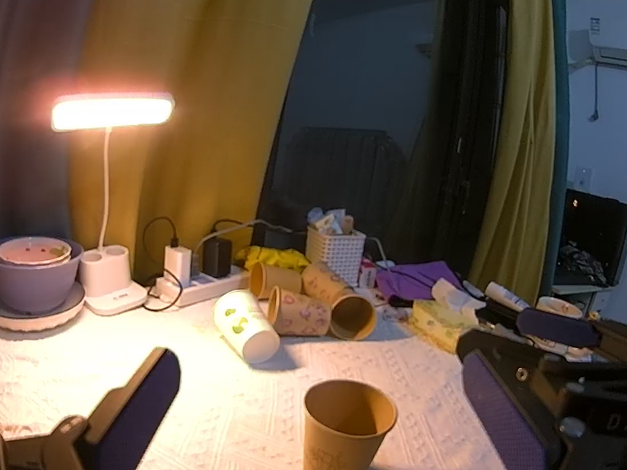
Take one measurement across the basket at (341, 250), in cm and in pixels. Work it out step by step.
Real span ≈ 11.8 cm
Opposite edges: (306, 250), (361, 260)
Span in pixels = √((361 - 306)² + (260 - 250)²) = 56 px
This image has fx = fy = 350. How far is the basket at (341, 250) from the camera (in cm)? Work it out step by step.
Depth = focal length · real span / span in pixels = 350 · 11.8 / 56 = 73.8 cm
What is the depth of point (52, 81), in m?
0.344
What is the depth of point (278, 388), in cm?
38.0
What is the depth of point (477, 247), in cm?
121.5
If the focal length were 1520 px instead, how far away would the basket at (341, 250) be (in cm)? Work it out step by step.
Depth = focal length · real span / span in pixels = 1520 · 11.8 / 56 = 320.3 cm
